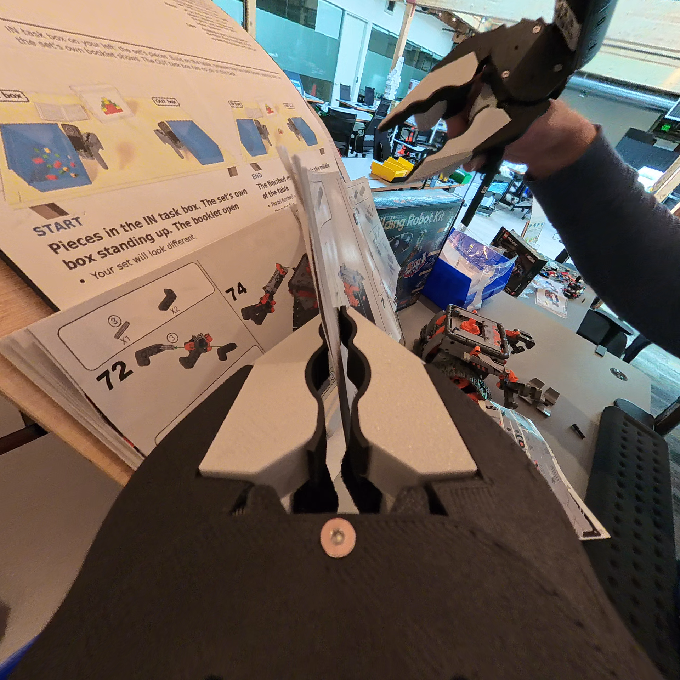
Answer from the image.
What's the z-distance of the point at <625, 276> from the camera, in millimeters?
Close to 374 millimeters.
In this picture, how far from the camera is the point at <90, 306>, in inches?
It's 4.5 inches away.
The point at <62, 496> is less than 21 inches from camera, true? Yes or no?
yes
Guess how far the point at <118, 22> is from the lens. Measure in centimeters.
Close to 15.4 centimeters.
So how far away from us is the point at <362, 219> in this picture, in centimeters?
It's about 31.4 centimeters away.
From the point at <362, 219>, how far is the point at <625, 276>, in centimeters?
Roughly 35.9 centimeters.
